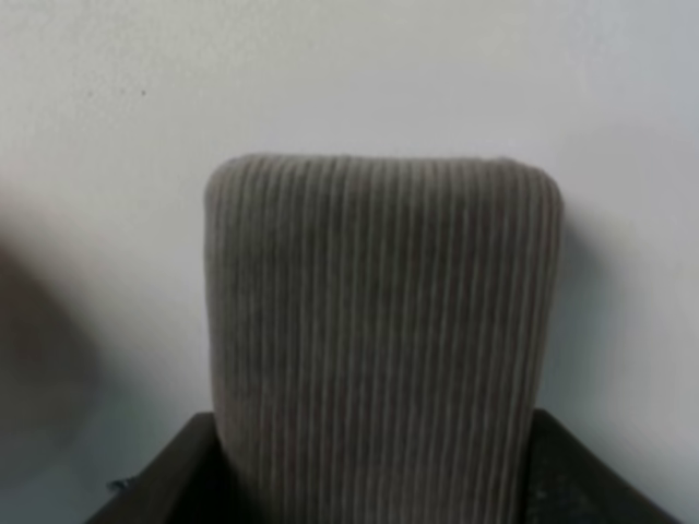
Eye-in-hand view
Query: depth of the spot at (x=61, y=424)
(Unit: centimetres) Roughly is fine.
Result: about 15cm
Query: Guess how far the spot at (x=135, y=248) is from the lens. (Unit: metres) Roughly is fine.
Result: about 0.13m
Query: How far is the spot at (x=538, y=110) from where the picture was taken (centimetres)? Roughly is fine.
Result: about 12cm
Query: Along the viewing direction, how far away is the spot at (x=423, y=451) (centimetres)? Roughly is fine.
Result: about 9cm
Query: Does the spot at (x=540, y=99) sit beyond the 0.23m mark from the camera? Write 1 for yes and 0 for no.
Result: 0
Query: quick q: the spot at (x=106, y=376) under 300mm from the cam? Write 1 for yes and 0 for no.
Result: 1
